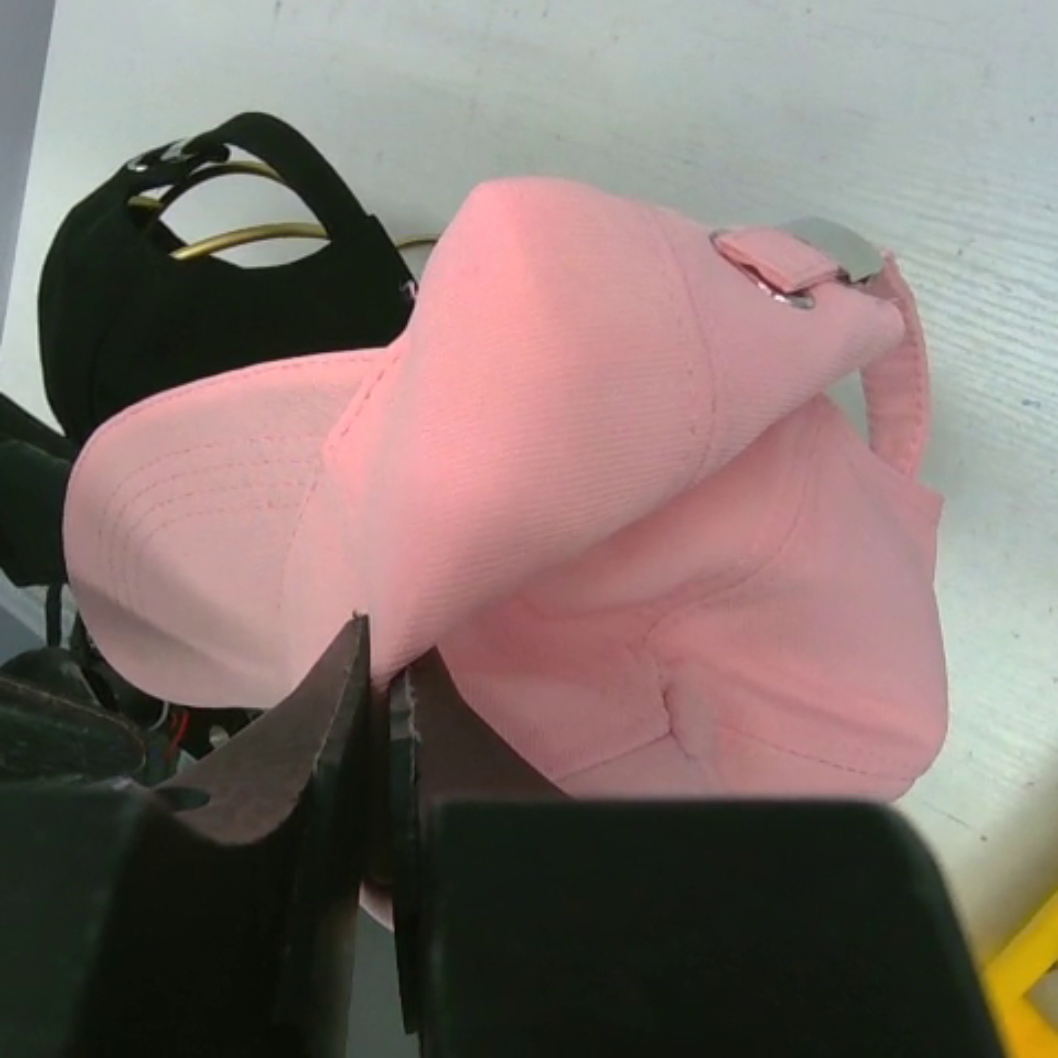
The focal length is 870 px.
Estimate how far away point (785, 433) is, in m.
0.18
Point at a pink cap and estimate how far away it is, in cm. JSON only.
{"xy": [596, 486], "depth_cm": 13.6}
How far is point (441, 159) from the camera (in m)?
0.49
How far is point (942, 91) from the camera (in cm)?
36.6
